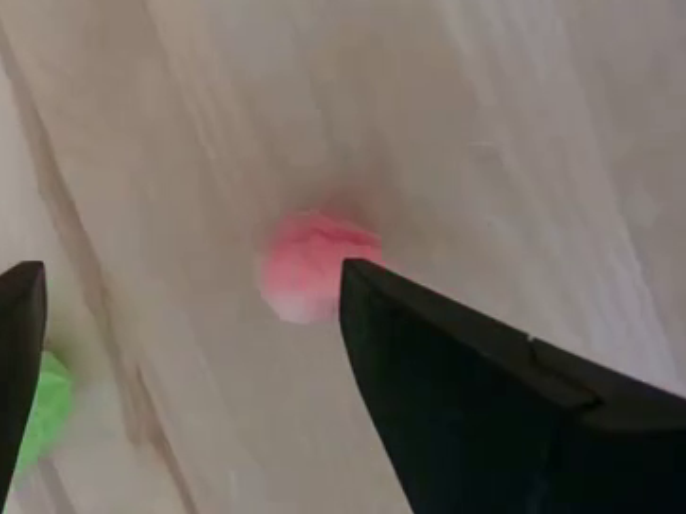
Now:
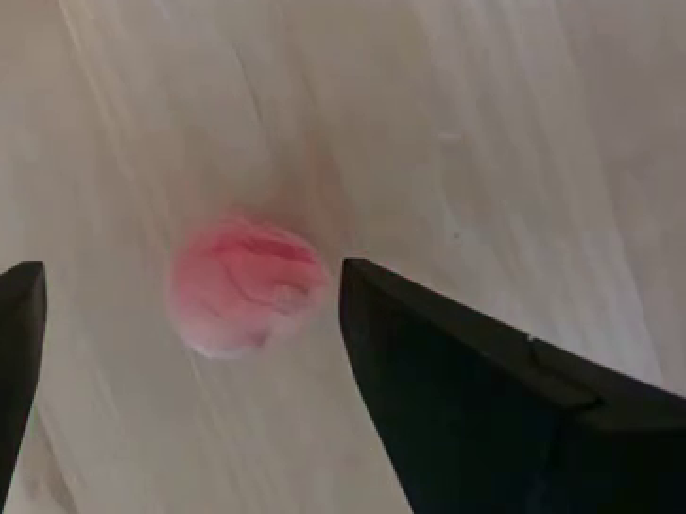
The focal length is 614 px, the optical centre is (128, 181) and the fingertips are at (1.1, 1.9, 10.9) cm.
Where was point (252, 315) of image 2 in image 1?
[329, 290]
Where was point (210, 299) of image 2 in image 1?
[293, 278]
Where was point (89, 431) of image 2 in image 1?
[186, 389]
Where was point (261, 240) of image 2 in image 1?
[335, 230]
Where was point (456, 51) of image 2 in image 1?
[486, 73]
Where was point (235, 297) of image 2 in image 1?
[314, 276]
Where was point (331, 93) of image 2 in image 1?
[386, 110]
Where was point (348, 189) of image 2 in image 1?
[402, 188]
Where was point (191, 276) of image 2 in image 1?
[277, 260]
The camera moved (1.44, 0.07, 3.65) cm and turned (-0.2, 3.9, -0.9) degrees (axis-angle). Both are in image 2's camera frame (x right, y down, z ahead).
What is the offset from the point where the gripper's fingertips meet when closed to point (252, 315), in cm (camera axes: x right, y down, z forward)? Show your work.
Same point in image 1: (329, 290)
Lens distortion: small
Without the rotation = (329, 290) rotated by (0.2, -3.9, 0.9) degrees = (282, 288)
Disparity in x = 282 - 252 = 30 px
Pixels from centre = 282 - 128 = 154 px
Depth = (focal length * move right - pixels from centre * move ahead) / disparity = (614 * 1.44 - 154 * 3.65) / 30 = (884.16 - 562.1) / 30 = 322.06 / 30 = 10.7 cm
Right of the camera = (x - centre x) * depth / focal length = (252 - 128) * 10.7 / 614 = 2.2 cm
Down from the camera = (y - centre y) * depth / focal length = (315 - 181) * 10.7 / 614 = 2.3 cm
Offset = (right, down, depth) - fingertips = (2.2, 2.3, 10.7) - (1.1, 1.9, 10.9) = (1.1, 0.4, -0.2) cm
Between the fingers? yes
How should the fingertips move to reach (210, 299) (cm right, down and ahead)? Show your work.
Same point in image 1: (293, 278)
Lens distortion: small
Without the rotation = (293, 278) rotated by (0.2, -3.9, 0.9) degrees = (247, 277)
Disparity in x = 247 - 210 = 37 px
Pixels from centre = 247 - 128 = 119 px
Depth = (focal length * move right - pixels from centre * move ahead) / disparity = (614 * 1.44 - 119 * 3.65) / 37 = (884.16 - 434.35) / 37 = 449.81 / 37 = 12.2 cm
Right of the camera = (x - centre x) * depth / focal length = (210 - 128) * 12.2 / 614 = 1.6 cm
Down from the camera = (y - centre y) * depth / focal length = (299 - 181) * 12.2 / 614 = 2.3 cm
Offset = (right, down, depth) - fingertips = (1.6, 2.3, 12.2) - (1.1, 1.9, 10.9) = (0.5, 0.4, 1.3) cm
Between the fingers? maybe
